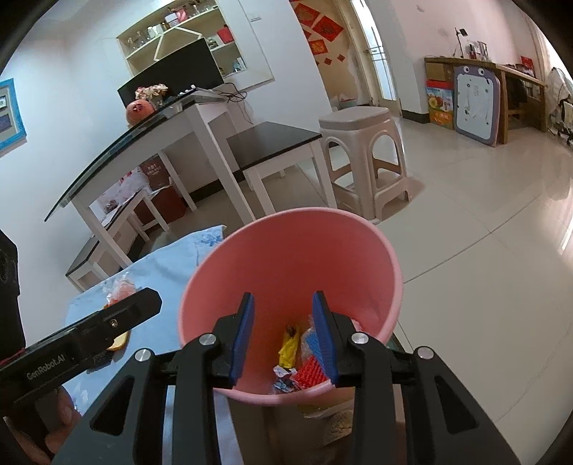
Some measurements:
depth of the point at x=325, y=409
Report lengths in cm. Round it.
31 centimetres.
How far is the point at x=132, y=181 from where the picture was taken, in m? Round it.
1.32 metres.
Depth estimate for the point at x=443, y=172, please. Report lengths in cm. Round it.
107 centimetres.
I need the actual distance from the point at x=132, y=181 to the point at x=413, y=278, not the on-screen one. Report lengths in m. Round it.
1.82 metres.
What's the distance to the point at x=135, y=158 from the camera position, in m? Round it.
0.56 metres.
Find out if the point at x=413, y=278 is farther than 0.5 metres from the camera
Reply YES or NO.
YES.
